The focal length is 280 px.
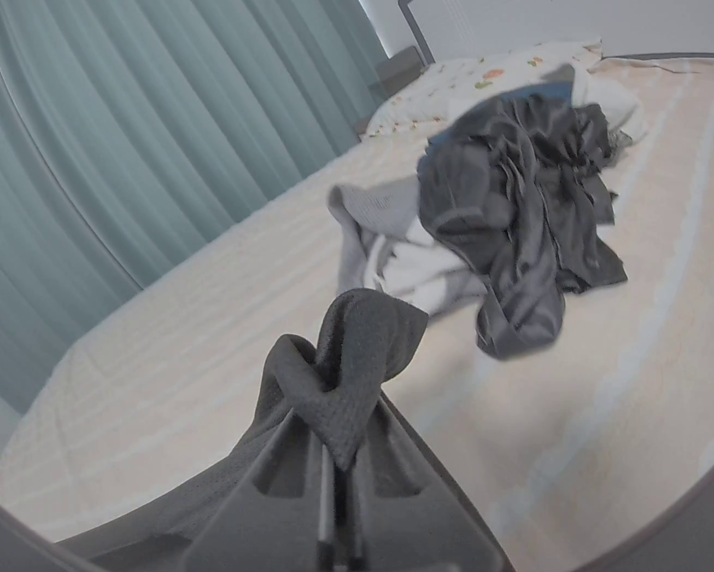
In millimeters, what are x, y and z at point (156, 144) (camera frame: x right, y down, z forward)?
(-877, -594, 957)

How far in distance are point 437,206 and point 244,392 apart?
0.252 m

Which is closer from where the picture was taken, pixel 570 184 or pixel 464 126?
pixel 570 184

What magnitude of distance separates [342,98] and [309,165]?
15.22 inches

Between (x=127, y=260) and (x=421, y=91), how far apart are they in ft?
4.790

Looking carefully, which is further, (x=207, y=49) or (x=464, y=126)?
(x=207, y=49)

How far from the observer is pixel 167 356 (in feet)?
1.349

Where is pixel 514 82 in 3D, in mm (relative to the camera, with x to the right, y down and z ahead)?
(327, -387, 438)

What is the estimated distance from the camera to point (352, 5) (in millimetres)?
983

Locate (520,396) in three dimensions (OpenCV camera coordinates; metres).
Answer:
(0.101, 0.069, 0.161)

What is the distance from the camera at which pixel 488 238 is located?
7.36 inches

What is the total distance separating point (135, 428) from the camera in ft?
0.966

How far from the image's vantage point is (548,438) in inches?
5.32

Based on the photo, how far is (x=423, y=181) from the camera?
0.224 meters

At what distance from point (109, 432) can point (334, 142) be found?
54.62 inches

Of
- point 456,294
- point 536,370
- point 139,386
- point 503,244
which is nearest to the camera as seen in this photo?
point 536,370

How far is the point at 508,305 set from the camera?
176 mm

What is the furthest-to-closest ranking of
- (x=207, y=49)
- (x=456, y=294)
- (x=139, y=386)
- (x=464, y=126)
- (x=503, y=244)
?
(x=207, y=49) → (x=139, y=386) → (x=464, y=126) → (x=456, y=294) → (x=503, y=244)

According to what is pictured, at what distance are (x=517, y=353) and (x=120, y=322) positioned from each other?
104.1 centimetres

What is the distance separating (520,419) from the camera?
0.496ft

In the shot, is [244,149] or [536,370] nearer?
[536,370]

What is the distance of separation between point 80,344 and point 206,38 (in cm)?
139.3

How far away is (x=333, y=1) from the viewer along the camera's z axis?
0.960m
